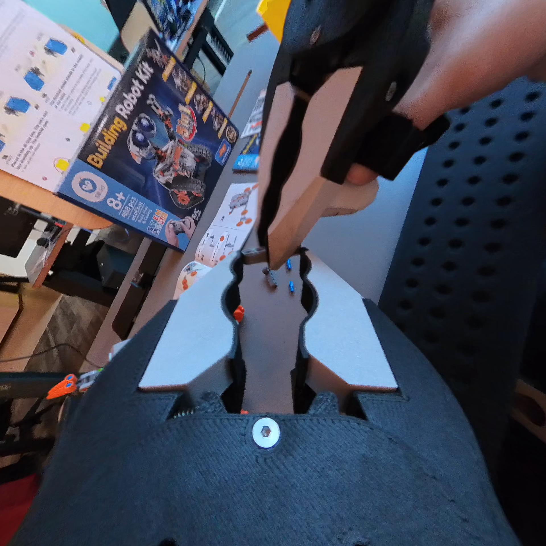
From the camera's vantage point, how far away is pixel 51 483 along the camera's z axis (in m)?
0.046

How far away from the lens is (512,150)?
0.653 ft

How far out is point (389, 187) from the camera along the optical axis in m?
0.278

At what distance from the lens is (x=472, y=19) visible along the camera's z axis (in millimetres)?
94

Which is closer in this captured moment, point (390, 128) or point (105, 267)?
point (390, 128)

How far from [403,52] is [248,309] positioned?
1.007ft

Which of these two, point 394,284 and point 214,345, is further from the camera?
point 394,284

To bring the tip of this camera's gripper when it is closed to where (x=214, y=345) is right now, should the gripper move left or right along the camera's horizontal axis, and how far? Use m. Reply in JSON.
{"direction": "left", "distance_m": 0.018}

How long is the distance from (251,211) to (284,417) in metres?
0.397

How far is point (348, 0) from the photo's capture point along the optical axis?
8.9 centimetres

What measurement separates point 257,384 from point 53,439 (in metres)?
2.504

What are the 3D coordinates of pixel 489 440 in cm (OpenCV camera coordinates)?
(14.4, 11.2, 15.3)

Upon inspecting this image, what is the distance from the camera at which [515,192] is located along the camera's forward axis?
0.188m

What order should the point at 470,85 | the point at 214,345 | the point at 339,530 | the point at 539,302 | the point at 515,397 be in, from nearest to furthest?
the point at 339,530
the point at 214,345
the point at 470,85
the point at 539,302
the point at 515,397

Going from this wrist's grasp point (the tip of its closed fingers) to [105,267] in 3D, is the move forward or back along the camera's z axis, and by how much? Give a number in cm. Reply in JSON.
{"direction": "forward", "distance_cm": 141.5}

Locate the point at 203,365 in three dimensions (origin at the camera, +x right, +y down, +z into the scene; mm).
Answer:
(-21, 28, 68)

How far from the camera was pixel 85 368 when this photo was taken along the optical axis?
603mm

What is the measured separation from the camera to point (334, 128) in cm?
9.7

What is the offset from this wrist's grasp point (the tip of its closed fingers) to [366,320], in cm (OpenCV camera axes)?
(3.5, 3.2, -6.9)

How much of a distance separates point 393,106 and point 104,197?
0.447 m

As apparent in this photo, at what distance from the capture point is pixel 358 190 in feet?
0.433

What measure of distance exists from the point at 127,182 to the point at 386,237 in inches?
16.82

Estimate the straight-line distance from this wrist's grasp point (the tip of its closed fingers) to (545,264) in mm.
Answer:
222

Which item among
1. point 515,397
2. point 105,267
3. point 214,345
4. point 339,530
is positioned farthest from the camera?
point 105,267

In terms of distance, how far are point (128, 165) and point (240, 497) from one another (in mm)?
489

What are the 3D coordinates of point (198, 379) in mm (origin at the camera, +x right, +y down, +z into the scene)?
(-21, 30, 65)

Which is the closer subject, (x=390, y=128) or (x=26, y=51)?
(x=390, y=128)
